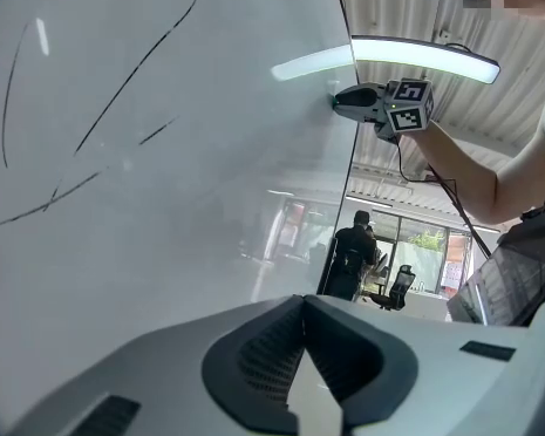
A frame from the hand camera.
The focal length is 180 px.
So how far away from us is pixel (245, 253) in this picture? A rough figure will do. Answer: 22 cm
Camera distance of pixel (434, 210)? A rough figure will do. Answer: 400 cm
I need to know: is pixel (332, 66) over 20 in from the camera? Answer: no
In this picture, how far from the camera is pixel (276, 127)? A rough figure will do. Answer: 21 cm
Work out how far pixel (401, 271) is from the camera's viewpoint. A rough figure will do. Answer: 300 cm
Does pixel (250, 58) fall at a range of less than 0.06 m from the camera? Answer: no
